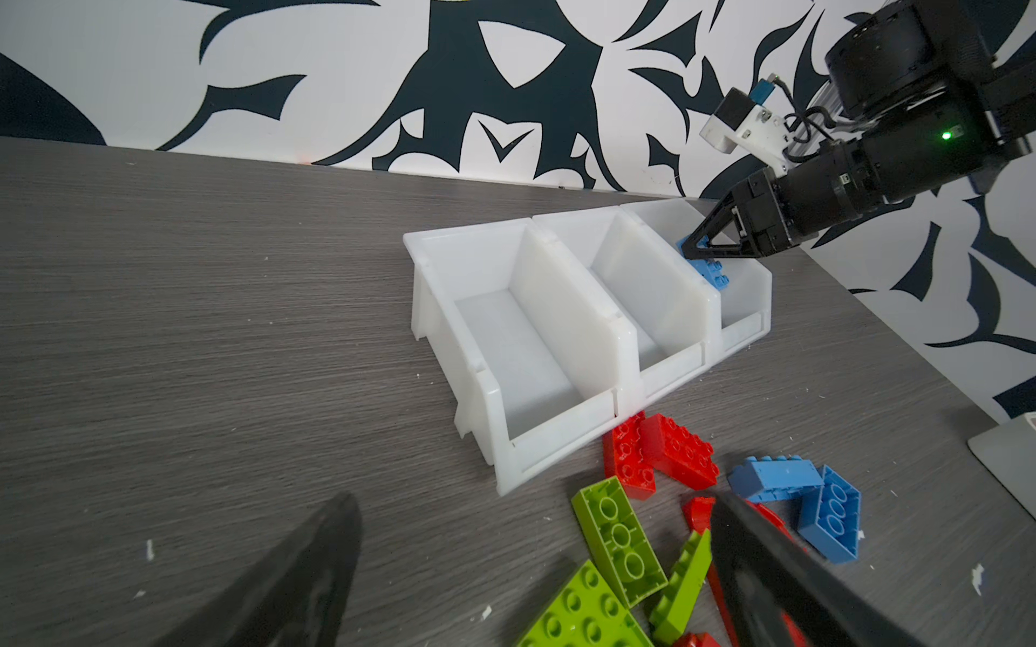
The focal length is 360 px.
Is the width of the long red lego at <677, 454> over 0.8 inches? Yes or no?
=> Yes.
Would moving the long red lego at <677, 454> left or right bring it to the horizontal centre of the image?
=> Left.
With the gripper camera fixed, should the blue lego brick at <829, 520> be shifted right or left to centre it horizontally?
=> Left.
